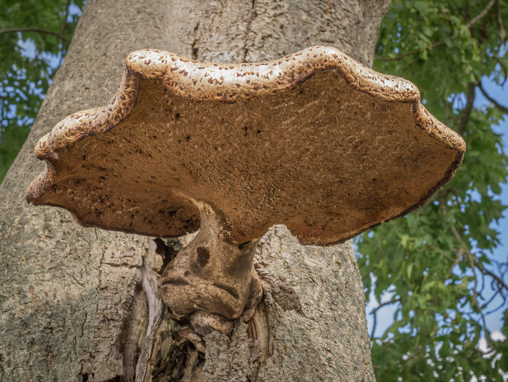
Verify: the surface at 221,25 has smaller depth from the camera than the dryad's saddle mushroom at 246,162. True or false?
false
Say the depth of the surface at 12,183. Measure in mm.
801 mm
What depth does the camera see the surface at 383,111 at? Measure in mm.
598 mm
